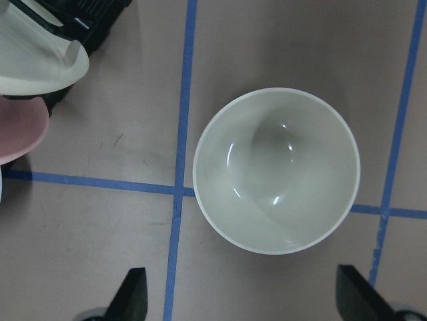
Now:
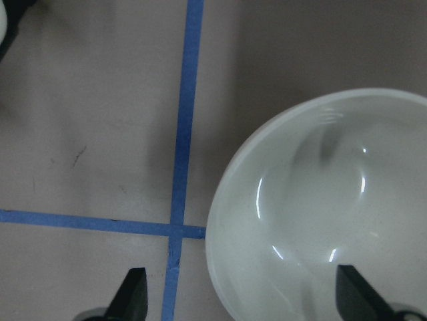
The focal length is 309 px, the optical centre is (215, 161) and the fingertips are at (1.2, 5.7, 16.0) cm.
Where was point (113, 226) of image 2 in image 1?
[137, 187]
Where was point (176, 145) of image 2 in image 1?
[178, 133]
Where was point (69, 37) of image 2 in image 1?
[115, 68]
